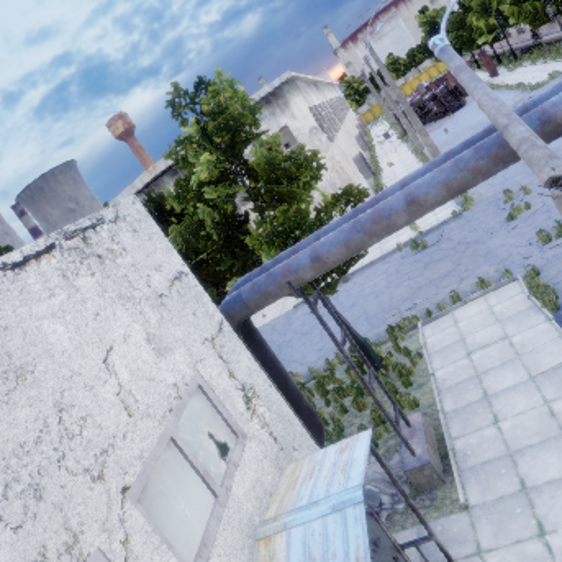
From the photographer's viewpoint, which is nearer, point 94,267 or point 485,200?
point 94,267

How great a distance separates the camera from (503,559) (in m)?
8.71

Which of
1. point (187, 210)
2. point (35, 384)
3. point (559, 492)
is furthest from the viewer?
point (187, 210)

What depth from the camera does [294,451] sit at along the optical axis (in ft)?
30.3

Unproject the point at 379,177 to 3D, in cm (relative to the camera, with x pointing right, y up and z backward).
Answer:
(782, 855, -4480)

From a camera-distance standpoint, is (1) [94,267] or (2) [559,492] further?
(2) [559,492]

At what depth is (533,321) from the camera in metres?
14.0

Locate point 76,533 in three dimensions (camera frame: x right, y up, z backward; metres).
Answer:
(-1.87, -2.29, -4.56)

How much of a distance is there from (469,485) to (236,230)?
8045mm

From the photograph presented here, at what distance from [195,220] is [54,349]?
895 cm

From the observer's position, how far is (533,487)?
31.6 feet

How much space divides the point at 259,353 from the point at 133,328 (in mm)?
4962

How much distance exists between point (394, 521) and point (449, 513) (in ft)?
3.71

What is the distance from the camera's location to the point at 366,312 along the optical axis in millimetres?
21134

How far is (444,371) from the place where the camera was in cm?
1433

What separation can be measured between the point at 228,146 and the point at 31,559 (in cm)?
1301

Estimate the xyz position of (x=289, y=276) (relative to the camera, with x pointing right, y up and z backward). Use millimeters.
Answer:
(96, 92, -9816)

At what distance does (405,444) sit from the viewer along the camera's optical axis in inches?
431

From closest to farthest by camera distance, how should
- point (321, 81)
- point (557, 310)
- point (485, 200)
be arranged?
1. point (557, 310)
2. point (485, 200)
3. point (321, 81)

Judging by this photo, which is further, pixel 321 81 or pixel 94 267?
pixel 321 81

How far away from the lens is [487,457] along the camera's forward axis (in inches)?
425

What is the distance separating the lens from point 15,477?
430 cm

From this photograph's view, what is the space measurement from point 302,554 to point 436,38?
8.87 m
